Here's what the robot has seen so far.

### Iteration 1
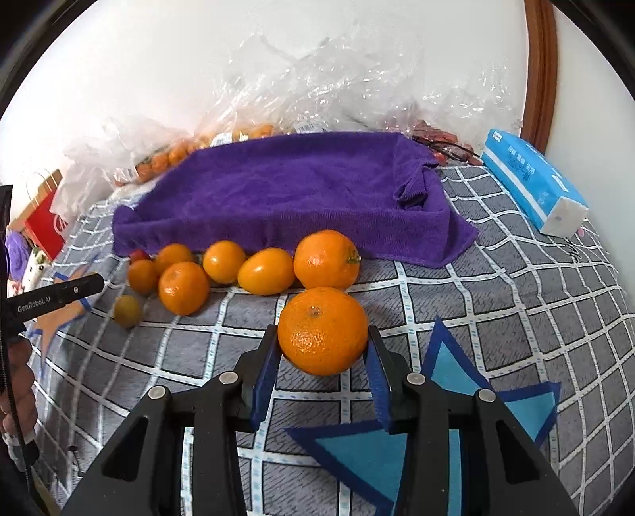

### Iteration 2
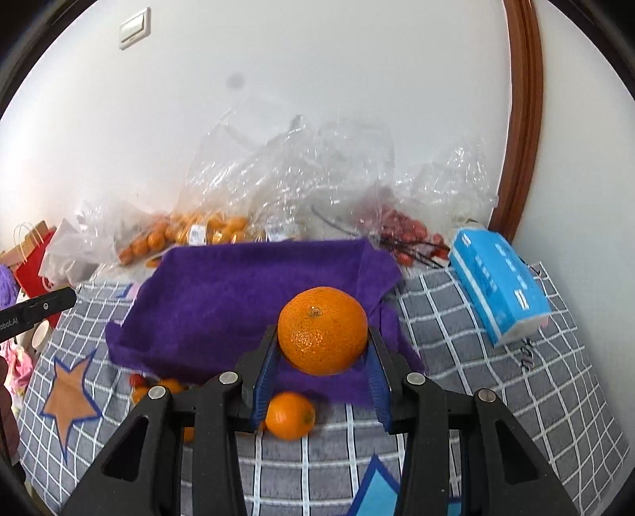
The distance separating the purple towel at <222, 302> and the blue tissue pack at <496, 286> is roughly 34.4 cm.
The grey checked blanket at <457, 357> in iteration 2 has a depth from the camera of 22.3 cm.
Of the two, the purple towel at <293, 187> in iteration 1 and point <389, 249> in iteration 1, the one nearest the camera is point <389, 249> in iteration 1.
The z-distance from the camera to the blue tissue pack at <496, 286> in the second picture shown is 22.7 cm.
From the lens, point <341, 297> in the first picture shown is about 10.9 cm away.
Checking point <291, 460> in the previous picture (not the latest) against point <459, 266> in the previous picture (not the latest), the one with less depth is point <291, 460> in the previous picture (not the latest).
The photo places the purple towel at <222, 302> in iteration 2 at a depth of 31.1 cm.
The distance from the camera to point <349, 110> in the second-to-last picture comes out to 29.7 cm.
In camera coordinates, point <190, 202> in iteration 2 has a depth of 39.6 cm.
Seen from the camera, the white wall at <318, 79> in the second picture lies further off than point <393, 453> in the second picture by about 16.6 cm.
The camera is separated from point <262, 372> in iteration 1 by 7.8 cm.
